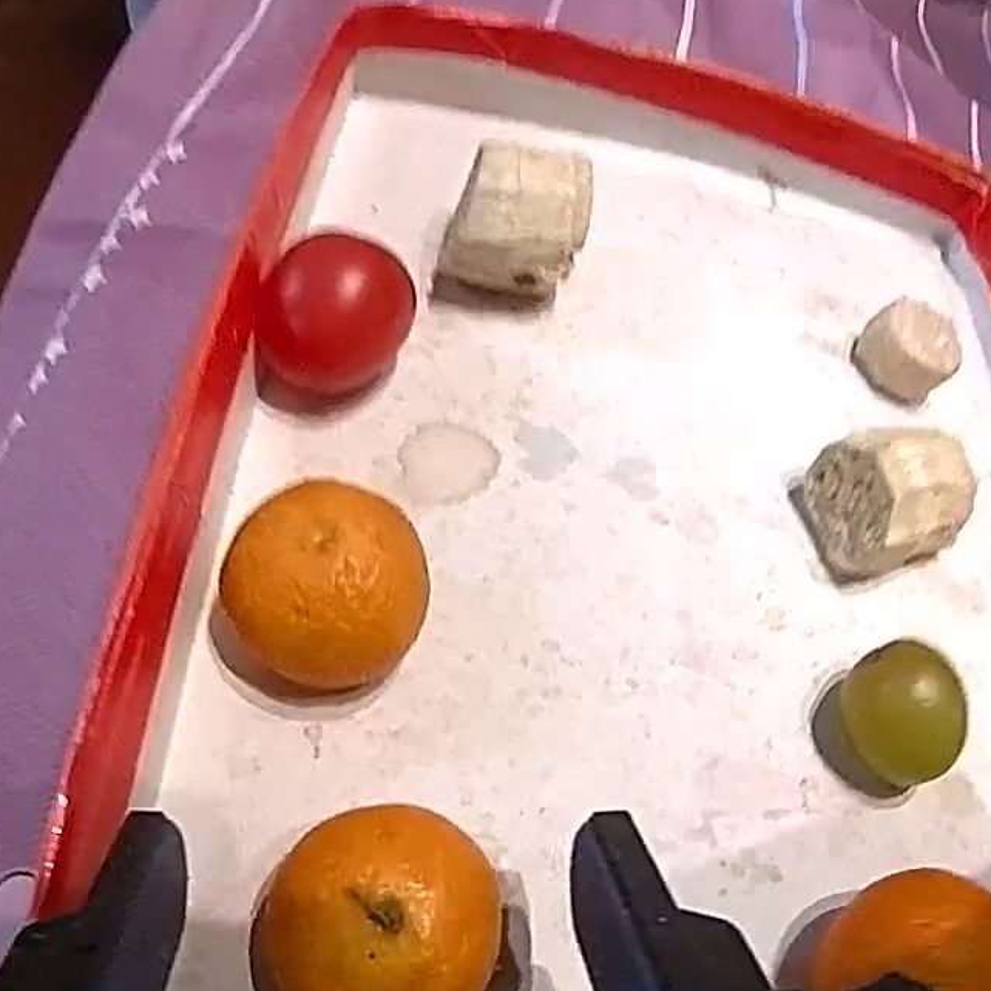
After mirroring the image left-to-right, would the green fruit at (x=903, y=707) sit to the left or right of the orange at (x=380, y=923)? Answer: left
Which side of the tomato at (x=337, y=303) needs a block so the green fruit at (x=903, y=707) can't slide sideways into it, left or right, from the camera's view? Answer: right
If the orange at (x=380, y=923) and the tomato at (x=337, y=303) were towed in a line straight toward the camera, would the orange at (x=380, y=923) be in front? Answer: yes
